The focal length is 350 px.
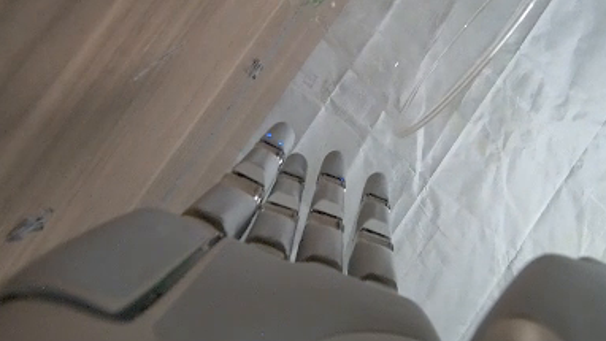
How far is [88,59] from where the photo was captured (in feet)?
0.517

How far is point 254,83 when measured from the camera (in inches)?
16.87

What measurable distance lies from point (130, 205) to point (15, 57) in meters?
0.215

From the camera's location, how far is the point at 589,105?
2.168 feet

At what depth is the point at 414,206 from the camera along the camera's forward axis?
0.674 m

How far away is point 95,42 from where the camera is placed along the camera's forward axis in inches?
6.07

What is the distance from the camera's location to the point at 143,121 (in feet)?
0.785

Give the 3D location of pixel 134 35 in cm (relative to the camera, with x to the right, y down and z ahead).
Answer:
(-7.5, -5.6, 17.3)

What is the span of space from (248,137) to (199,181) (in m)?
0.163

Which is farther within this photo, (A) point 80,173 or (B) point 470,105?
(B) point 470,105

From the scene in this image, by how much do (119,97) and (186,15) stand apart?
0.174 feet

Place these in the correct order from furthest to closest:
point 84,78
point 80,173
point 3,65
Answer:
point 80,173
point 84,78
point 3,65

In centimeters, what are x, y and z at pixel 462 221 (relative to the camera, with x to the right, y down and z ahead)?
(32.3, 9.5, 67.4)

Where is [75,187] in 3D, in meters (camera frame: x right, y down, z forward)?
(-0.127, 0.010, 0.219)

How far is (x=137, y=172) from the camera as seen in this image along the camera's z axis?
0.940 feet

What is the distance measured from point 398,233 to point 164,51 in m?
0.569

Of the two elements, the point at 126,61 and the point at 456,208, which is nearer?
the point at 126,61

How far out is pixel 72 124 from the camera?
0.177 metres

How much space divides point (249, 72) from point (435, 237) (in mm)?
486

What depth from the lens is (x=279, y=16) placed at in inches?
13.69

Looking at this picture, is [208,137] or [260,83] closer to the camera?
[208,137]

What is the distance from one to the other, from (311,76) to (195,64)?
435mm

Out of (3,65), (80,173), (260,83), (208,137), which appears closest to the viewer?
(3,65)
